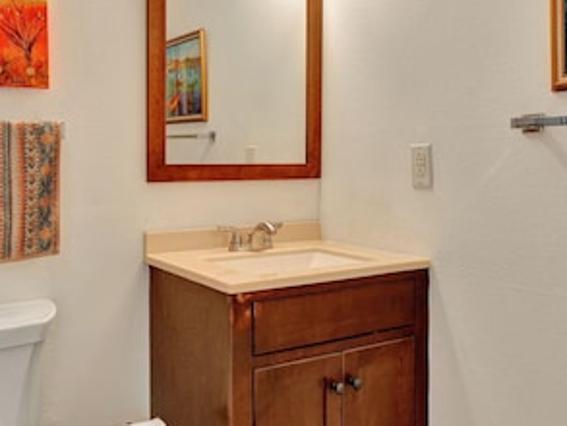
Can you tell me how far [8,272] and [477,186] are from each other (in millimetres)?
1263

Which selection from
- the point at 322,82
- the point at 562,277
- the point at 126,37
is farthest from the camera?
the point at 322,82

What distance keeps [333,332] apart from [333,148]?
730mm

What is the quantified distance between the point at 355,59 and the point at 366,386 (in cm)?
101

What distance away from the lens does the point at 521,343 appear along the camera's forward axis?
161 centimetres

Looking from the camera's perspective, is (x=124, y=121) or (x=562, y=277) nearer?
(x=562, y=277)

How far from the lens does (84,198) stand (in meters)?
1.74

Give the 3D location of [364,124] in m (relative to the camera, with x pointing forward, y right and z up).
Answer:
(2.01, 0.25, 0.28)

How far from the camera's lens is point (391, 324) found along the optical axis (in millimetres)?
1770

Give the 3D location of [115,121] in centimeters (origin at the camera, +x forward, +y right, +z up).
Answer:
(178, -50, 27)

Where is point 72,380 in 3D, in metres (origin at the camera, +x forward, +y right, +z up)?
(1.75, -0.60, -0.47)

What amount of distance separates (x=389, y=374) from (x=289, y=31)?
3.76 ft

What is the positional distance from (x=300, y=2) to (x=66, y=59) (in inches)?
33.3

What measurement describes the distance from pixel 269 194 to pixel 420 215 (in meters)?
0.53

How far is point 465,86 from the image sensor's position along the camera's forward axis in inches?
66.6

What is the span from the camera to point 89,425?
1.79m

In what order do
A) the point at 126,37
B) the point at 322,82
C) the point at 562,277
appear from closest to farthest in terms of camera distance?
the point at 562,277
the point at 126,37
the point at 322,82

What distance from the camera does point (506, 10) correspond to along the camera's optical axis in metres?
1.59

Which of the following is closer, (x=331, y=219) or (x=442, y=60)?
(x=442, y=60)

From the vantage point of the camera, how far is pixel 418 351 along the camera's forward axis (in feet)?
5.99

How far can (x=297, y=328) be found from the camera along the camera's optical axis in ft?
5.20

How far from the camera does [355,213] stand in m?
2.08
